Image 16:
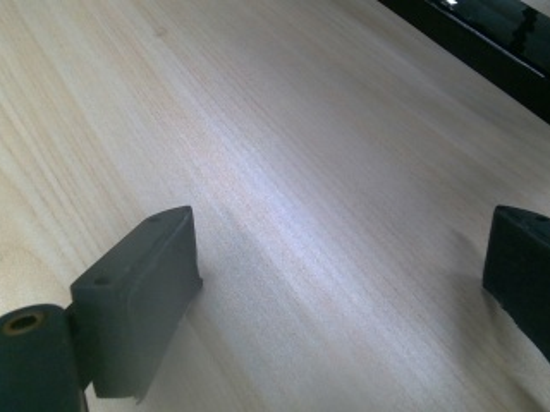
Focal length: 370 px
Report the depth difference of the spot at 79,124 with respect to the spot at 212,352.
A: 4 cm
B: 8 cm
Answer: A: 4 cm
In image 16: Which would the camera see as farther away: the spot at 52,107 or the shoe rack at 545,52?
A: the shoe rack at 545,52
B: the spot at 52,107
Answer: B: the spot at 52,107
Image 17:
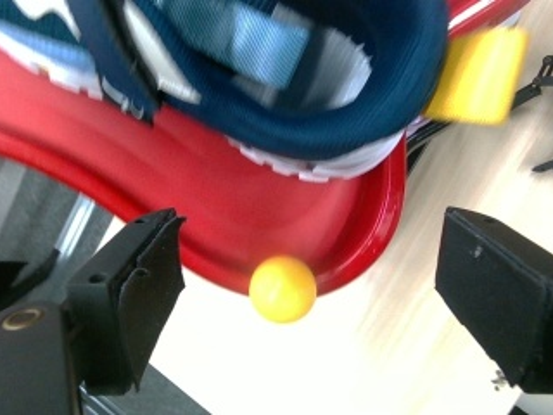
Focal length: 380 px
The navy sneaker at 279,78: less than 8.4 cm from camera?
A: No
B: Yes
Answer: A: No
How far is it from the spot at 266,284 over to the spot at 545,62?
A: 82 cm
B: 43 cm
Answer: B: 43 cm
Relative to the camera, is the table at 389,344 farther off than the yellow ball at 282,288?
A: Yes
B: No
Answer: A: Yes
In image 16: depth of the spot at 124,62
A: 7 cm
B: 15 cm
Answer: B: 15 cm
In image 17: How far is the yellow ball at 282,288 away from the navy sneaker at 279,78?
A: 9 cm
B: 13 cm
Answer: A: 9 cm
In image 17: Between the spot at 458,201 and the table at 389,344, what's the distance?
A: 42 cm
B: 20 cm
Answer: B: 20 cm
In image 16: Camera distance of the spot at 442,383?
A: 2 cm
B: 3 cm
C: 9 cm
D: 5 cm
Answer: C: 9 cm
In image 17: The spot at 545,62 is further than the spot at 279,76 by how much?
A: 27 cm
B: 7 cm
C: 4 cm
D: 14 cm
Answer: A: 27 cm
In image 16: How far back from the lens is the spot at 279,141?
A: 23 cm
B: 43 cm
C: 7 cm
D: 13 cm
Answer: D: 13 cm
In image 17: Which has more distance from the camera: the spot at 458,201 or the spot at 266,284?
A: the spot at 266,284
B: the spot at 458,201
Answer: B: the spot at 458,201
